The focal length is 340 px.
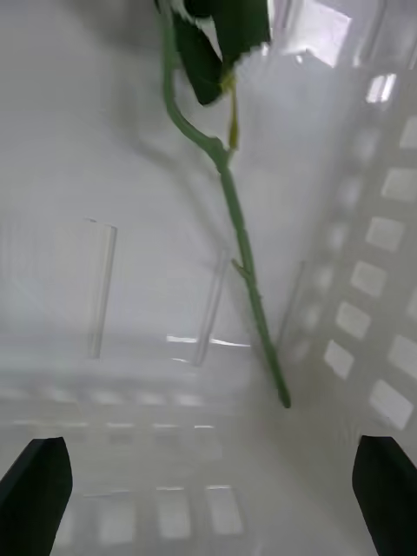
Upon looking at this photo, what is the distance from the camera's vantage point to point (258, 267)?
0.189 m

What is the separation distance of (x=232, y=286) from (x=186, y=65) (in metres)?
0.107

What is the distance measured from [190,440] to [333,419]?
0.080 m

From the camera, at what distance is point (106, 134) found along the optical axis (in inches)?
5.92

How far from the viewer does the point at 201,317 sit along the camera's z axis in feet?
0.627

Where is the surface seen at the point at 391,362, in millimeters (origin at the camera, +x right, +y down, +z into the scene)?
(92, 41, 166)

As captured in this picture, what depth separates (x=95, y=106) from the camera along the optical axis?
0.146 meters

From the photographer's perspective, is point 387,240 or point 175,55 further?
point 387,240

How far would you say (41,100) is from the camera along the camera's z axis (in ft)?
0.461

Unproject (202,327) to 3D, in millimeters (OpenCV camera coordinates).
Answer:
(-1, 28, 194)

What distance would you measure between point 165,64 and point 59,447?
147mm

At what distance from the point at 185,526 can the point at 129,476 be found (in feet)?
0.113

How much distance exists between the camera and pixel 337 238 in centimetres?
19.4

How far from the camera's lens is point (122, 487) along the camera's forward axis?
160 millimetres

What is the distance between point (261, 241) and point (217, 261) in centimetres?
2.7

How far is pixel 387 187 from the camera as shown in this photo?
17.6 centimetres

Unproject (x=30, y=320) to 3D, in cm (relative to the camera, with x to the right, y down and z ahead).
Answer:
(-8.6, 2.0, 16.9)

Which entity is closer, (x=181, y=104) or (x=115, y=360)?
(x=181, y=104)

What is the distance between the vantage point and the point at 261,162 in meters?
0.171

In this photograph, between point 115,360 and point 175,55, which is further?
point 115,360
